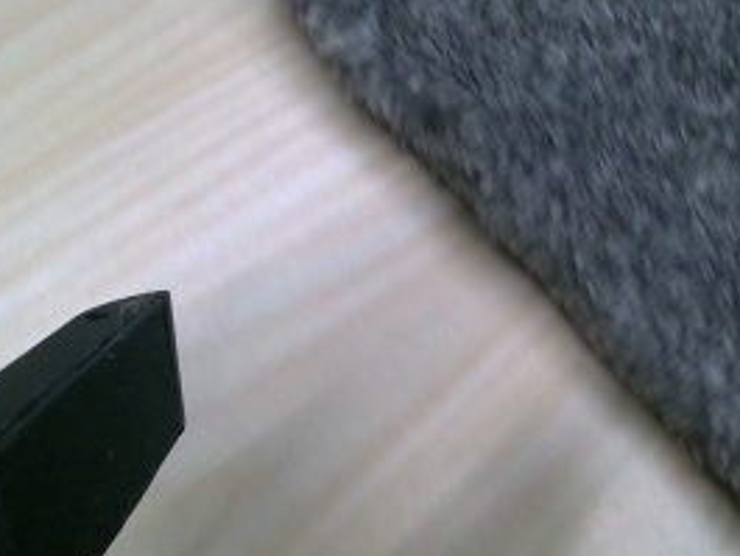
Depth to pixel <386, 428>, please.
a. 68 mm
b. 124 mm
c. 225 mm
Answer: b
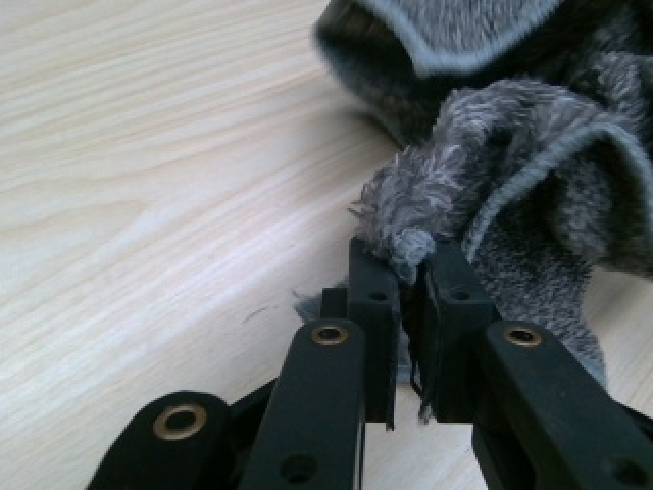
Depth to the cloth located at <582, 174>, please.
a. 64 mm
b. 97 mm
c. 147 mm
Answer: b
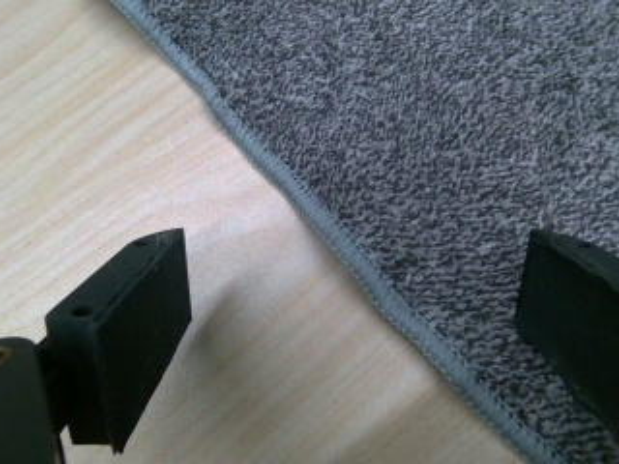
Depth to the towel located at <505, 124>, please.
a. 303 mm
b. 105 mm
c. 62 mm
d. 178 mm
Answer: b
